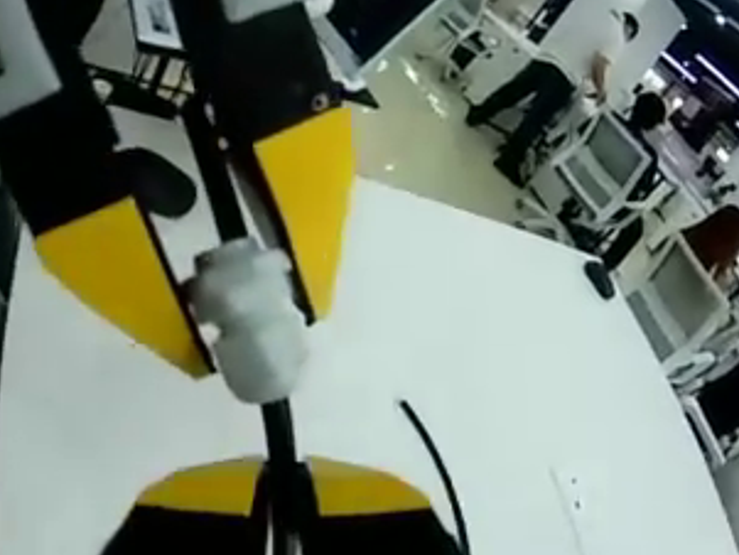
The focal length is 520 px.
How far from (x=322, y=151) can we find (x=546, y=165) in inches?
139.97

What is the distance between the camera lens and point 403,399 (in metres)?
0.501

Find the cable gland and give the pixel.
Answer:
[249,322]

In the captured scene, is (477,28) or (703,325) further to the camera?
(477,28)

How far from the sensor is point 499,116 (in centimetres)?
390.3

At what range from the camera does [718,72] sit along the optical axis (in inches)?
178.18

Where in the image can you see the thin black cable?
(281, 455)

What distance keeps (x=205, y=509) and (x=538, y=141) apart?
3.760 m

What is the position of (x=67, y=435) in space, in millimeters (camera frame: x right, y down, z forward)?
(-193, 109, 287)

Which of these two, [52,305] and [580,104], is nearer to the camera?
[52,305]

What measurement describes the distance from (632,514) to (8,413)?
735 mm

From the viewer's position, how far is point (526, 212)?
3334mm

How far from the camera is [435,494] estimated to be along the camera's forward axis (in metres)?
0.446

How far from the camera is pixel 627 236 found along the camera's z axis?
307.9 centimetres

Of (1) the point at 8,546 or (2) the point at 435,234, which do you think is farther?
(2) the point at 435,234

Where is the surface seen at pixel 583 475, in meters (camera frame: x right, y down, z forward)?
(0.281, 0.256, 0.596)

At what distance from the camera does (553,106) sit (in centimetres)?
330.0

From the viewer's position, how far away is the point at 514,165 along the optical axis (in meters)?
3.506

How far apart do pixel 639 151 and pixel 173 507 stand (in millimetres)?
2824
